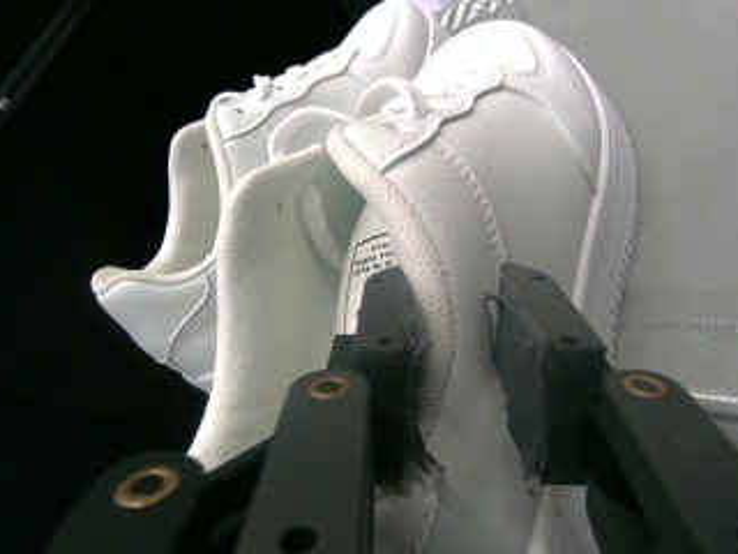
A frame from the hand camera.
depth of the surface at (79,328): 118.1 cm
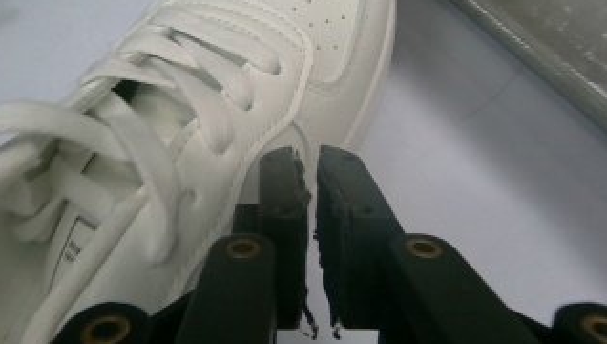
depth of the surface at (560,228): 17.4 cm
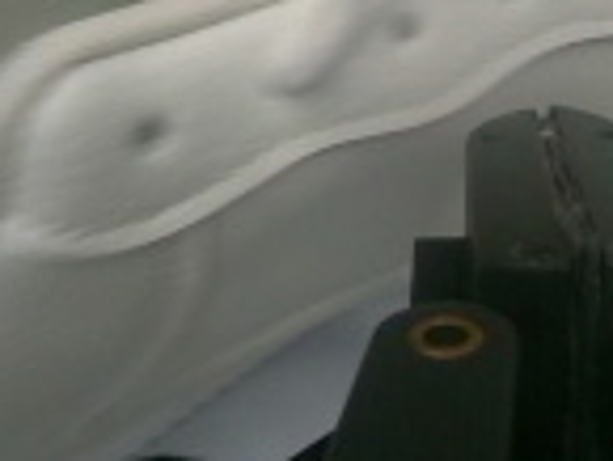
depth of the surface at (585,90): 13.2 cm
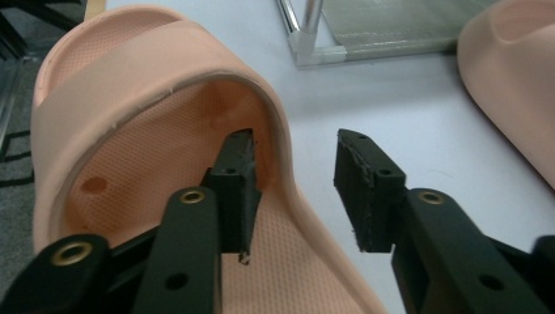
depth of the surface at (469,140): 17.8 cm
